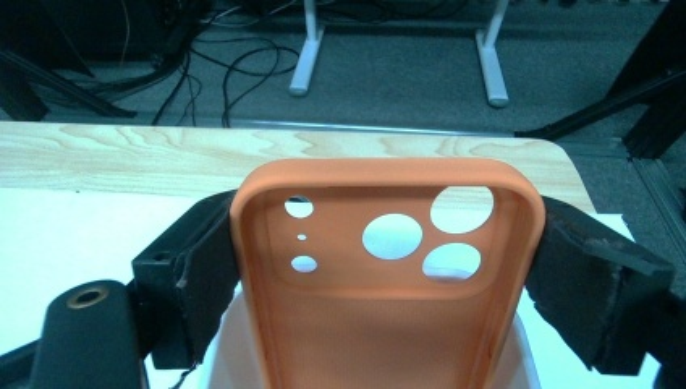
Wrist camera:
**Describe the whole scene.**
A gripper with black fingers holds an orange phone case with several round holes near its top. Below it is a light wooden table partly covered by something white. Beyond the table there is a dark carpeted floor with black cables and pale metal legs.

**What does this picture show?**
An orange phone case is held between two black gripper fingers above a table.

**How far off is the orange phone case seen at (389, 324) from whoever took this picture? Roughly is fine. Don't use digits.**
Eleven centimetres

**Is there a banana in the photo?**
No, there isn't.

